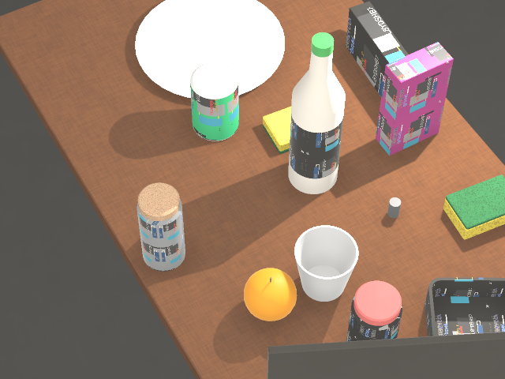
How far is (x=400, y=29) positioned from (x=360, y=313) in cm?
156.1

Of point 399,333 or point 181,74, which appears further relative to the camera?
point 181,74

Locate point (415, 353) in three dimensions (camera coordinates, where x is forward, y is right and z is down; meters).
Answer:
(1.152, 0.155, 0.156)

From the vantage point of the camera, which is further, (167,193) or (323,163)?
(323,163)

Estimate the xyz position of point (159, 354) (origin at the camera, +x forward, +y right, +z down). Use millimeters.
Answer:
(2465, -189, 336)

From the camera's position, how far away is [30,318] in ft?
8.247

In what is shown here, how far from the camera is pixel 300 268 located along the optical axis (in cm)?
168.4

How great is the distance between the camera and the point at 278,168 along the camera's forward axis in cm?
188.0

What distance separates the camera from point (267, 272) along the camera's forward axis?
1.692 meters

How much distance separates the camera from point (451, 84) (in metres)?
2.896

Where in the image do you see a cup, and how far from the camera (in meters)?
(325, 260), 1.765 meters

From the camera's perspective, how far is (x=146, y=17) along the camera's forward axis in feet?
6.715

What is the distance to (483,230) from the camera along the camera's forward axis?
1.803 meters

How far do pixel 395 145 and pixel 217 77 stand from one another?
0.296 m

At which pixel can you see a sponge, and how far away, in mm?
(477, 207), 1798 mm

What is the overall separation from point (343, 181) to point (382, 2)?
1288 millimetres

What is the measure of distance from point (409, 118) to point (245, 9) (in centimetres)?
39.1

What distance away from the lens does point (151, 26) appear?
6.687 feet

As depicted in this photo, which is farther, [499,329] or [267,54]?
[267,54]
